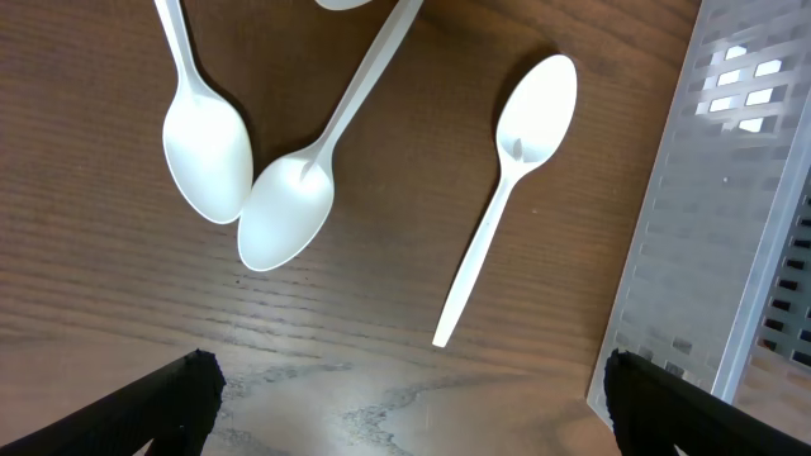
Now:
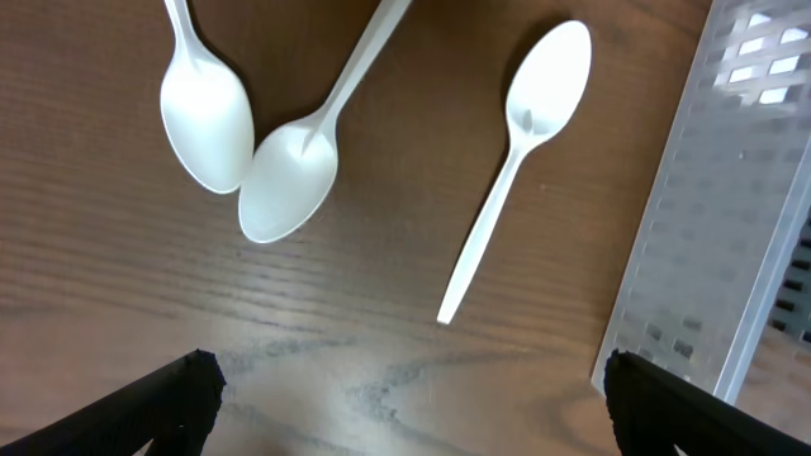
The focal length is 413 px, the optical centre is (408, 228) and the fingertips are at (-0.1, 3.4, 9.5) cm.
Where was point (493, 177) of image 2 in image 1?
[485, 204]
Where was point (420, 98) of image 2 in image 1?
[413, 129]
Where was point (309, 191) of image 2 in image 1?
[307, 220]
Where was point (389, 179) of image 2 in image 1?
[384, 206]
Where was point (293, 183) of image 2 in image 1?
[290, 212]
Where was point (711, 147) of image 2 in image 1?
[695, 173]
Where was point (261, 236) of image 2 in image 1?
[260, 264]
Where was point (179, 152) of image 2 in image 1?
[180, 184]
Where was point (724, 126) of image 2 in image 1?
[706, 152]
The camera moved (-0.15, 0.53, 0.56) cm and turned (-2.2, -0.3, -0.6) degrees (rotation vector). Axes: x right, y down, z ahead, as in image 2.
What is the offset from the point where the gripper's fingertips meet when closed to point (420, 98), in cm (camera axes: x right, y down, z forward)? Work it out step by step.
Match in image 1: (413, 129)
Lens distortion: small
Without the rotation = (413, 129) rotated by (2.2, 0.3, 0.6) degrees = (416, 112)
Disparity in y = 112 - 98 = 14 px
Pixels from centre = 112 - 228 = -116 px
Depth = (focal length · move down - pixels from centre · move ahead) / disparity = (413 · 0.53 - (-116) · 0.56) / 14 = (218.89 - (-64.96)) / 14 = 283.85 / 14 = 20.3 cm
Right of the camera = (x - centre x) · depth / focal length = (420 - 408) · 20.3 / 413 = 0.6 cm
Down from the camera = (y - centre y) · depth / focal length = (98 - 228) · 20.3 / 413 = -6.4 cm
Offset = (right, down, depth) - fingertips = (0.6, -6.4, 20.3) - (-0.1, 3.4, 9.5) = (0.7, -9.8, 10.8) cm
Is that point where the fingertips would close? no
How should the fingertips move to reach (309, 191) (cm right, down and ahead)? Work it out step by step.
Match in image 1: (307, 220)
Lens distortion: small
Without the rotation = (307, 220) rotated by (2.2, 0.3, 0.6) degrees = (309, 203)
Disparity in y = 203 - 191 = 12 px
Pixels from centre = 203 - 228 = -25 px
Depth = (focal length · move down - pixels from centre · move ahead) / disparity = (413 · 0.53 - (-25) · 0.56) / 12 = (218.89 - (-14)) / 12 = 232.89 / 12 = 19.4 cm
Right of the camera = (x - centre x) · depth / focal length = (309 - 408) · 19.4 / 413 = -4.7 cm
Down from the camera = (y - centre y) · depth / focal length = (191 - 228) · 19.4 / 413 = -1.7 cm
Offset = (right, down, depth) - fingertips = (-4.7, -1.7, 19.4) - (-0.1, 3.4, 9.5) = (-4.6, -5.1, 9.9) cm
Is that point where the fingertips would close? no
